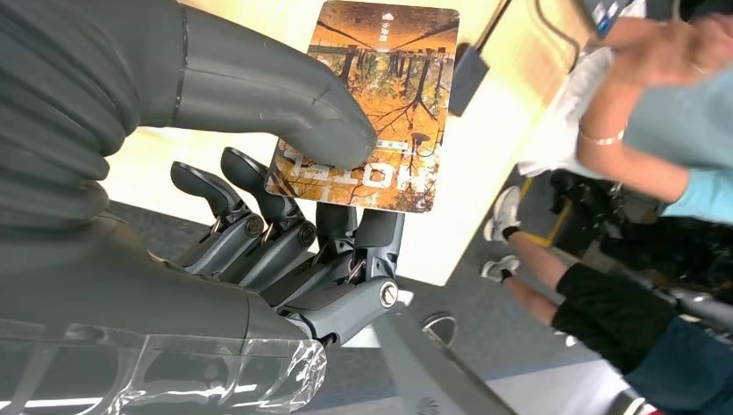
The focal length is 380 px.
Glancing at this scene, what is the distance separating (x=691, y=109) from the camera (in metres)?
0.69

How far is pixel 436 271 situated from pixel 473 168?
168mm

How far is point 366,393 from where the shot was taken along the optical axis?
1.91 meters

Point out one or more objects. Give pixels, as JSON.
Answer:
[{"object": "card", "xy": [372, 111]}]

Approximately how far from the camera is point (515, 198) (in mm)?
1845

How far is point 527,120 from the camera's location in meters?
0.56

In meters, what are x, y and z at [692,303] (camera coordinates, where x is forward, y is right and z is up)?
(1.389, 1.205, -0.354)

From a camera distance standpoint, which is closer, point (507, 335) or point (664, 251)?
point (664, 251)

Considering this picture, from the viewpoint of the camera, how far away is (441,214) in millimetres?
534

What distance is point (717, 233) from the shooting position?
4.864ft

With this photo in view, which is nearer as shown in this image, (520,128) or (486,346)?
(520,128)

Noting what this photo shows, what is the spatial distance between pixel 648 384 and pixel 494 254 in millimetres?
848

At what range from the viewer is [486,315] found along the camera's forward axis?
225.7cm

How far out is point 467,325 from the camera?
2.19 m

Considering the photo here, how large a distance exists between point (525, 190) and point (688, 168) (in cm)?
129.3

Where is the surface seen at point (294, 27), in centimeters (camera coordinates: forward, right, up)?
(33.0, -6.3, 15.7)

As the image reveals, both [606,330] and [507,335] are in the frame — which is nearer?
[606,330]

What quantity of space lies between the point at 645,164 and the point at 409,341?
41.41 inches
